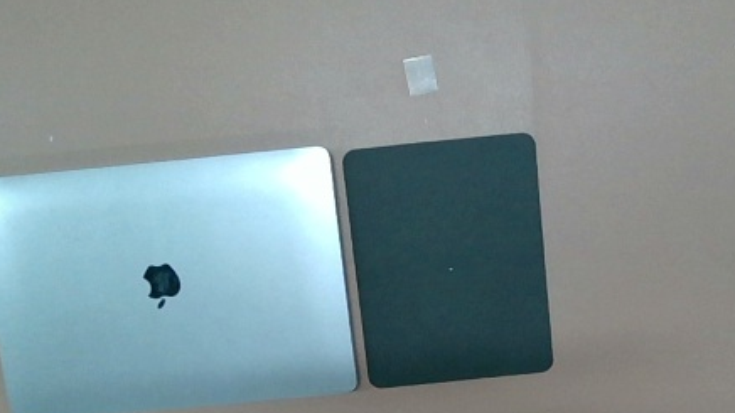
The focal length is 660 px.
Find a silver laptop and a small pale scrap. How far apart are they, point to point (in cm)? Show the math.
Silver laptop: at (174, 282), depth ~ 55.5 cm
Small pale scrap: at (420, 78), depth ~ 54.3 cm
Difference across the image ~ 27.1 cm
Depth difference = 55.5 - 54.3 = 1.2 cm
Straight-line distance = sqrt(difference across the image**2 + depth difference**2) = sqrt(27.1**2 + 1.2**2) = 27.1 cm
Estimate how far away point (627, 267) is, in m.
0.569
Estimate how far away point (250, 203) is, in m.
0.546
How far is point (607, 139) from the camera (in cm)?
55.3
